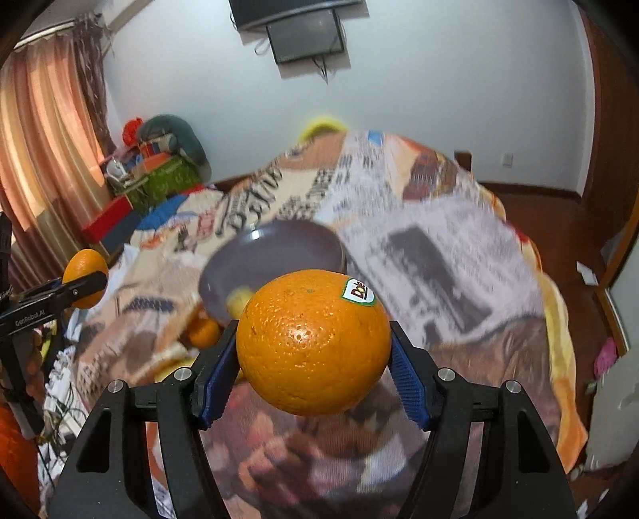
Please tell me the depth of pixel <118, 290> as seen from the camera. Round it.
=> 42 centimetres.
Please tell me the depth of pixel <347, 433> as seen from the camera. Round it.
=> 15 centimetres.
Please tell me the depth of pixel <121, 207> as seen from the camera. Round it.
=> 91 centimetres.
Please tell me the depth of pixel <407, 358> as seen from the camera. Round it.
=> 8 centimetres.
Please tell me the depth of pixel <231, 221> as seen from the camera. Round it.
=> 46 centimetres.
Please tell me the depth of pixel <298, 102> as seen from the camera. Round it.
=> 126 centimetres.
